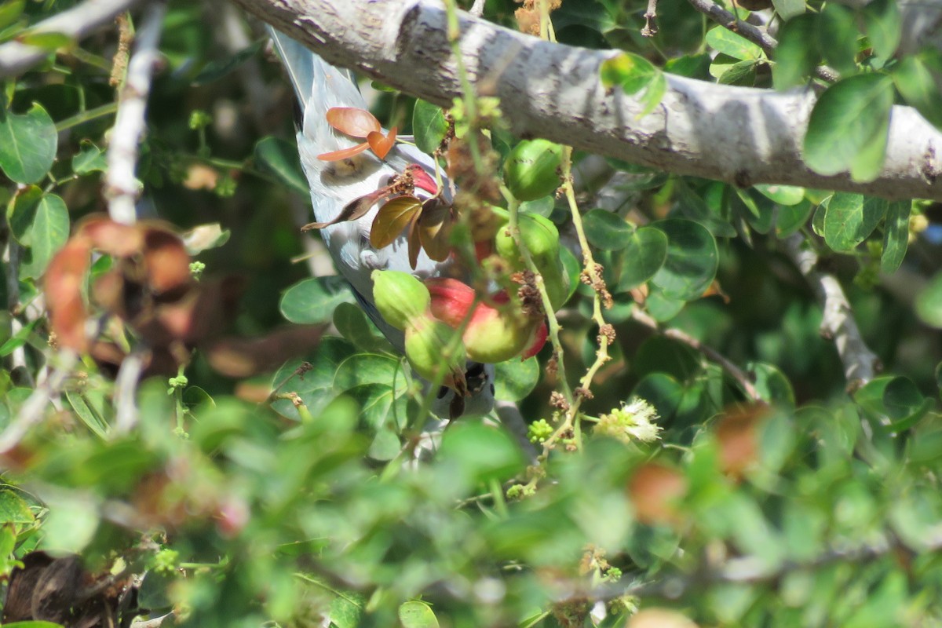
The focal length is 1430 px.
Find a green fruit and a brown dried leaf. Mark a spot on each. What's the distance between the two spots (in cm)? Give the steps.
Green fruit: pixel (538, 253), depth: about 60.9 cm
Brown dried leaf: pixel (261, 350), depth: about 48.2 cm
Offset in the image plane: about 10.7 cm
Depth offset = 60.9 - 48.2 = 12.7 cm
Total distance = sqrt(offset in the image plane^2 + depth offset^2) = sqrt(10.7^2 + 12.7^2) = 16.6 cm
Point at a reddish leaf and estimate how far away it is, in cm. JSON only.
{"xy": [67, 293], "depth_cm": 45.6}
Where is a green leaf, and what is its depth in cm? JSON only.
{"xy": [851, 127], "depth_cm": 53.6}
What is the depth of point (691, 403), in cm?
84.6
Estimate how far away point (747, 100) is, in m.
0.569
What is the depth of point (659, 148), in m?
0.578
